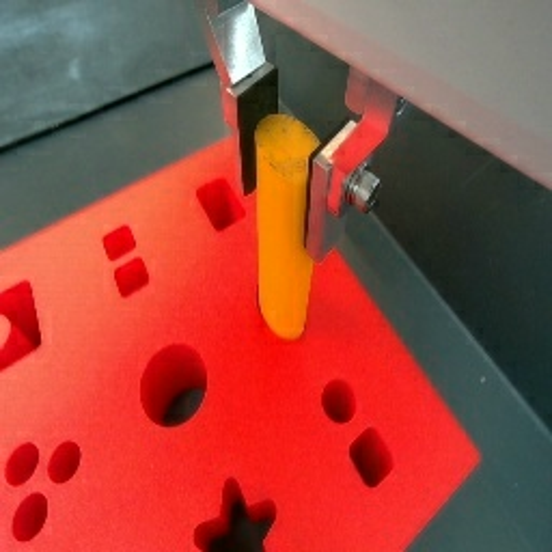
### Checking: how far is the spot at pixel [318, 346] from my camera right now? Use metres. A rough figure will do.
0.19 metres.

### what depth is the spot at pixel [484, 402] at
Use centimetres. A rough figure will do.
23 centimetres.

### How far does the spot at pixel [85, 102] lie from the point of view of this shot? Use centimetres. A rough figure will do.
35 centimetres.

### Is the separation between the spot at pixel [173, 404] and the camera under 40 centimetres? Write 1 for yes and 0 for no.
1

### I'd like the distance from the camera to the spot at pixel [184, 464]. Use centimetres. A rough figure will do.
16 centimetres.

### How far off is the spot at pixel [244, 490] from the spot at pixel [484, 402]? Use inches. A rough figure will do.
7 inches.

